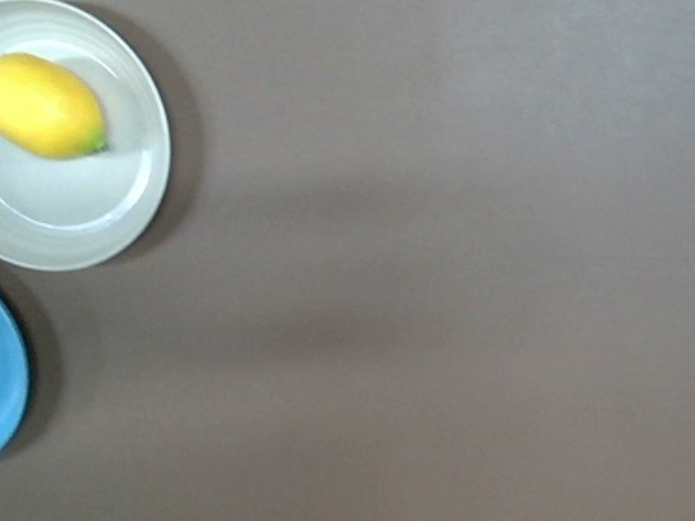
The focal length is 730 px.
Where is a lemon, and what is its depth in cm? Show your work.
Location: (30, 98)
Edge pixels: (24, 146), (63, 67)
Size in the image = √((63 - 24)² + (146 - 67)²) = 88 px
Actual size ≈ 6.1 cm
Distance from the camera = focal length × actual size / size in the image = 730 × 6.1 / 88 = 50.6 cm
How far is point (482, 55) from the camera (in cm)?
52.2
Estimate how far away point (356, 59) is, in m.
0.528
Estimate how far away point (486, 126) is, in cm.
53.3
